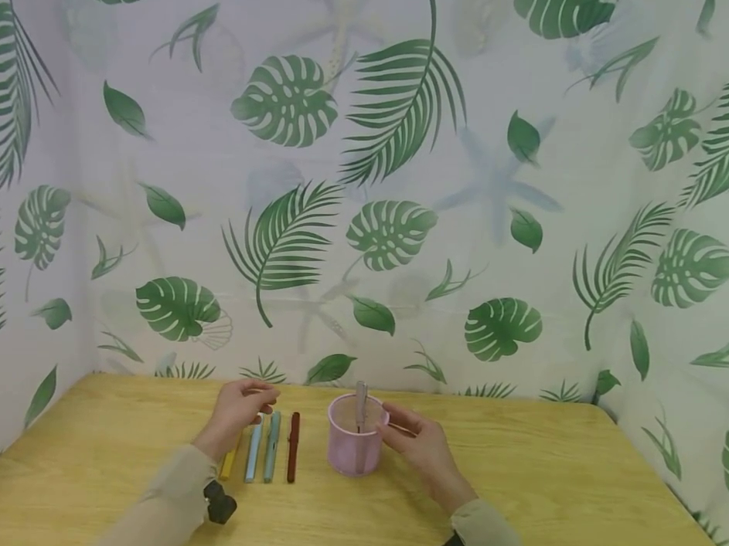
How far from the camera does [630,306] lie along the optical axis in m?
0.727

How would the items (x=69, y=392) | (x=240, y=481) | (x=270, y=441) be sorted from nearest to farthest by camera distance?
(x=240, y=481), (x=270, y=441), (x=69, y=392)

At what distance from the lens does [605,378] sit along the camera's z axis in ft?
2.589

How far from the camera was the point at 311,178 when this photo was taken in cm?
61.3

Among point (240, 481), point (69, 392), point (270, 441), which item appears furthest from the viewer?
point (69, 392)

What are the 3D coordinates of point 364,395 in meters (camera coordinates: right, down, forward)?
(-0.001, 0.209, 0.616)

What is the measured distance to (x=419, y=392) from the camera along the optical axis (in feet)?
2.585

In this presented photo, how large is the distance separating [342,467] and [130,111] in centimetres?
65.3

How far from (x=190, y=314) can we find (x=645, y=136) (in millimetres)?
779

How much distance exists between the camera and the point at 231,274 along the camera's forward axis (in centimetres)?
67.8

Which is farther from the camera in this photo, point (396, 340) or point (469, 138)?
point (396, 340)

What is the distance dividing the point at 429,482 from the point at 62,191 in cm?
70.2

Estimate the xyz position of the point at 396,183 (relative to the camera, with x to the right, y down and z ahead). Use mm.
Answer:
(49, -154, 619)

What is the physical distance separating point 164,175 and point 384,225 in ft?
1.150

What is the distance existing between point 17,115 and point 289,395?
61.3 cm

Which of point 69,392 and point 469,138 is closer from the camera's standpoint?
point 469,138

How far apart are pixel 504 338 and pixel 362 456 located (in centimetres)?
34.4

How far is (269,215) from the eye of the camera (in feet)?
2.084

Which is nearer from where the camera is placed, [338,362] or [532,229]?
[532,229]

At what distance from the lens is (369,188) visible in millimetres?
620

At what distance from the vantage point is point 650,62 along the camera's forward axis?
21.81 inches

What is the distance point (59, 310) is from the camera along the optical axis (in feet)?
2.065

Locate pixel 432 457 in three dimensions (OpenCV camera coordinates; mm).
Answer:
(85, 256, 504)
